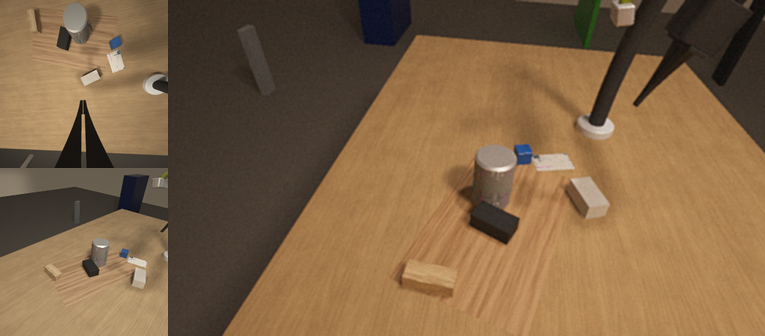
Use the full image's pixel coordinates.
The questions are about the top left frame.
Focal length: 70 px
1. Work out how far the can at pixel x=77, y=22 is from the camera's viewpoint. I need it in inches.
7.8 in.
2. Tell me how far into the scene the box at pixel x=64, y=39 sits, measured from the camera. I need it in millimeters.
I'd estimate 284 mm.
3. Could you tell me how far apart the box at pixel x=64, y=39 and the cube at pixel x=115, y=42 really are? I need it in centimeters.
Best guess: 20.4 cm.
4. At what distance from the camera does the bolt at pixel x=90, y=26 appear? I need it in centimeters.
Depth: 28.1 cm.
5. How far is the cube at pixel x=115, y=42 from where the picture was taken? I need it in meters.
Roughly 0.264 m from the viewpoint.
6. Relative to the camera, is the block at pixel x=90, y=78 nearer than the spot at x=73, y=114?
yes
